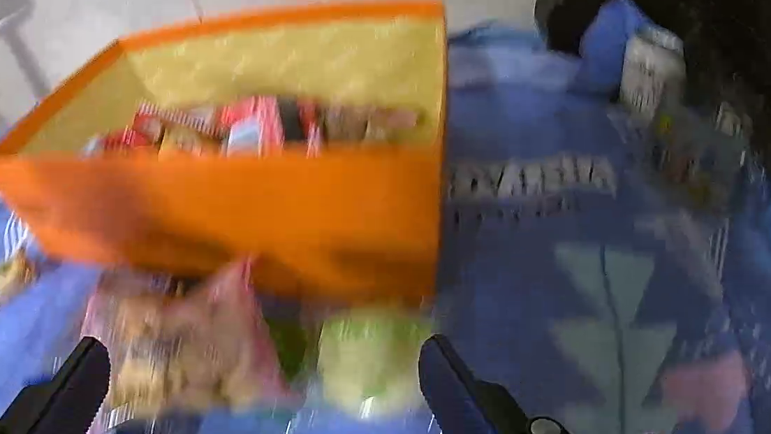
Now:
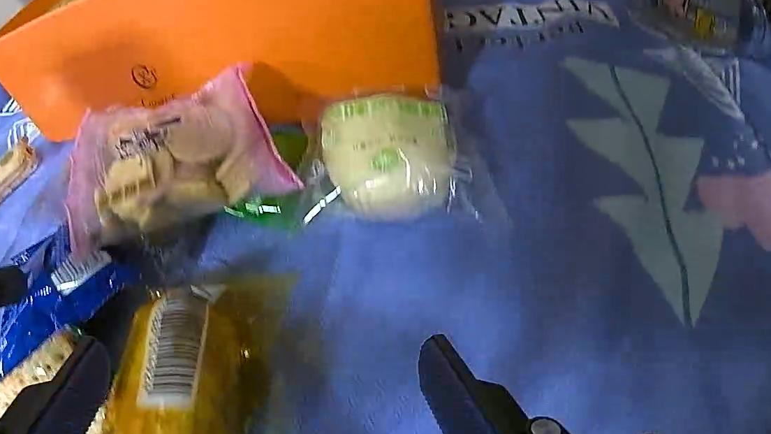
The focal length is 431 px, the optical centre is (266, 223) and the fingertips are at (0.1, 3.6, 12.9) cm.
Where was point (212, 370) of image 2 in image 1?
out of view
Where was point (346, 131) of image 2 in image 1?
[342, 351]
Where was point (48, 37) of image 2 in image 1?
[50, 174]
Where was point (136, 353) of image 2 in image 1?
out of view
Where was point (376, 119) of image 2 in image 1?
[371, 347]
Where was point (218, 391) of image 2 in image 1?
out of view
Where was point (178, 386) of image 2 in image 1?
out of view
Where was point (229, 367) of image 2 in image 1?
out of view
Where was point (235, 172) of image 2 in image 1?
[239, 388]
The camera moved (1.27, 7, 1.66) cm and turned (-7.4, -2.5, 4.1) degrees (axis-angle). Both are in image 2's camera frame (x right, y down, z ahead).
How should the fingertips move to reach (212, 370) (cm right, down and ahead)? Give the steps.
Match in image 1: out of view, so can't triangulate
Estimated depth ≈ 13.5 cm
Right of the camera ≈ -1.8 cm
Down from the camera ≈ 4.8 cm
Offset = (right, down, depth) - fingertips = (-1.8, 4.8, 13.5) - (0.1, 3.6, 12.9) = (-1.9, 1.2, 0.6) cm
Is that point where the fingertips would close? maybe
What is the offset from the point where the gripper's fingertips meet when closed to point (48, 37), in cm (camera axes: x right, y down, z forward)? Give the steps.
Match in image 1: (50, 174)
Lens distortion: too large to triangulate
Estimated depth ≈ 23.7 cm
Right of the camera ≈ -14.3 cm
Down from the camera ≈ -12.2 cm
Offset = (right, down, depth) - fingertips = (-14.3, -12.2, 23.7) - (0.1, 3.6, 12.9) = (-14.4, -15.8, 10.8) cm
Is that point where the fingertips would close? no
